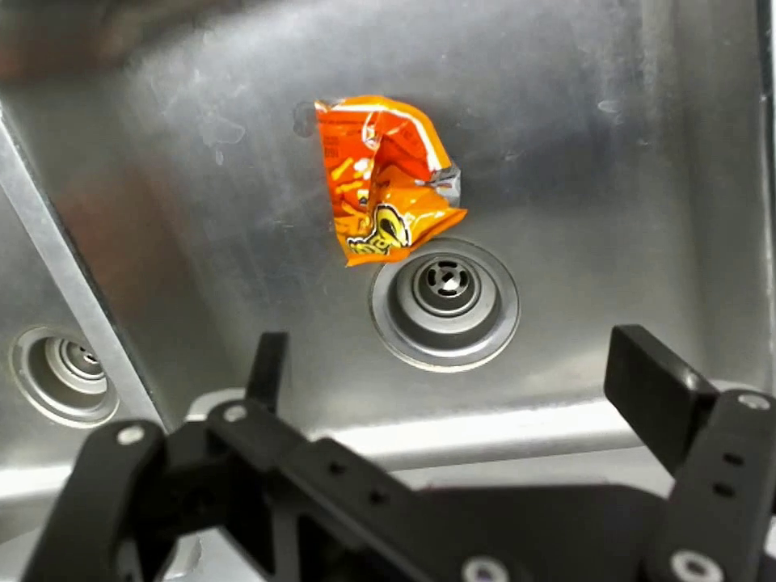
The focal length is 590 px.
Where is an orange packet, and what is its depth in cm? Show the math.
Pixel: (373, 182)
Edge pixels: (380, 96), (406, 256)
Size in pixels = √((406 − 380)² + (256 − 96)²) = 162 px
True size ≈ 10.3 cm
Distance = focal length × true size / size in pixels = 590 × 10.3 / 162 = 37.5 cm
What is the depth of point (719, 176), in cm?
34.5
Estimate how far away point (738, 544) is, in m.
0.072
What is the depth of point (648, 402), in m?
0.139
